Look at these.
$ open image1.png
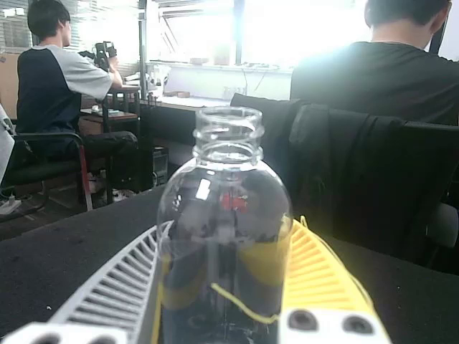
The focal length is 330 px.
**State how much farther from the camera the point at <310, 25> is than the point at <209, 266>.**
2.02 m

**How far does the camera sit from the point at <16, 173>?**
1.37 m

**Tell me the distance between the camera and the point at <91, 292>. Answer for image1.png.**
0.08 m

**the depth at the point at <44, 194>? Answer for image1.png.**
1.80 m

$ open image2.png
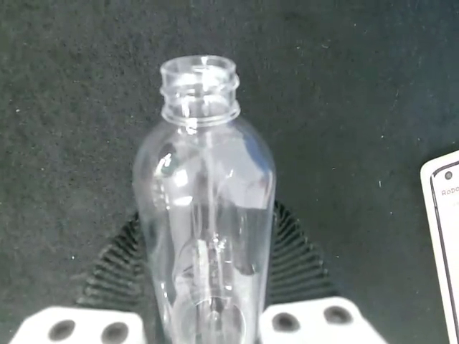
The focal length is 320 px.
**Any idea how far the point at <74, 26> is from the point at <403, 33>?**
0.18 m

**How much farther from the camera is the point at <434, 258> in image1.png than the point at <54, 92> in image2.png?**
0.49 m

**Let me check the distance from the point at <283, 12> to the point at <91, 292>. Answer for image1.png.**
2.37 m

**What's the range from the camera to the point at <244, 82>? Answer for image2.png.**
0.18 m

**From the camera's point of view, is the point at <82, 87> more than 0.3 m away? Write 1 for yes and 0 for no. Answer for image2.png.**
0

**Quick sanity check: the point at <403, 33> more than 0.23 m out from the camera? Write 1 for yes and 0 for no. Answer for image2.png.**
0

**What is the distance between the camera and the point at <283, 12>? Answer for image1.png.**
2.16 m

